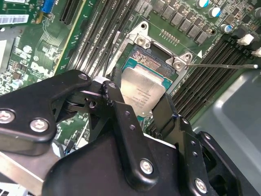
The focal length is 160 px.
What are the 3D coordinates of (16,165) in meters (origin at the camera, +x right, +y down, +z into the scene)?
(-0.038, 0.023, 0.054)

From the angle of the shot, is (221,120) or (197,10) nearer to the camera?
(197,10)

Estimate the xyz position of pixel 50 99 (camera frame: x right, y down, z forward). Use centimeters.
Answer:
(-3.7, 0.1, 7.4)

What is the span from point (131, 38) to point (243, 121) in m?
0.137

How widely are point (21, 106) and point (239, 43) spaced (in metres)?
0.180

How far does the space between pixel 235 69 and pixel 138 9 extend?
0.121 metres

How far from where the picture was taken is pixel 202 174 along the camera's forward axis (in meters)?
0.074

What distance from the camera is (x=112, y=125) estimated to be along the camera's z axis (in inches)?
3.43

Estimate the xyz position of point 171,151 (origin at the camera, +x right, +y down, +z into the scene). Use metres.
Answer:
(0.023, 0.030, 0.088)

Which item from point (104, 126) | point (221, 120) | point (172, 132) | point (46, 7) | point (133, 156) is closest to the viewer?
point (133, 156)

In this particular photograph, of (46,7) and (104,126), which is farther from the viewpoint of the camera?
(46,7)

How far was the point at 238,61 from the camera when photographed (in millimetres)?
170

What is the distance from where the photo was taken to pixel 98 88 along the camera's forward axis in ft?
0.365

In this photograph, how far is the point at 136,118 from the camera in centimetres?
8.7

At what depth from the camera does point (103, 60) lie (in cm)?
17.4

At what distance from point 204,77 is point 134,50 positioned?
8.2 cm

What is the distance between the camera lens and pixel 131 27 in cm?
16.0

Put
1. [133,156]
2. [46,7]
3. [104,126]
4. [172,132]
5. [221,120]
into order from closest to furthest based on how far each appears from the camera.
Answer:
1. [133,156]
2. [104,126]
3. [172,132]
4. [46,7]
5. [221,120]

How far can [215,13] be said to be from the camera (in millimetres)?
145

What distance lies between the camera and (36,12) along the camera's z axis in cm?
13.9

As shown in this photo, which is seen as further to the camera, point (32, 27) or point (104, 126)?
point (32, 27)

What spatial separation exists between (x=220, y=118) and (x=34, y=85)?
0.182 m

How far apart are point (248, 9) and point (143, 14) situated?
9.8 centimetres
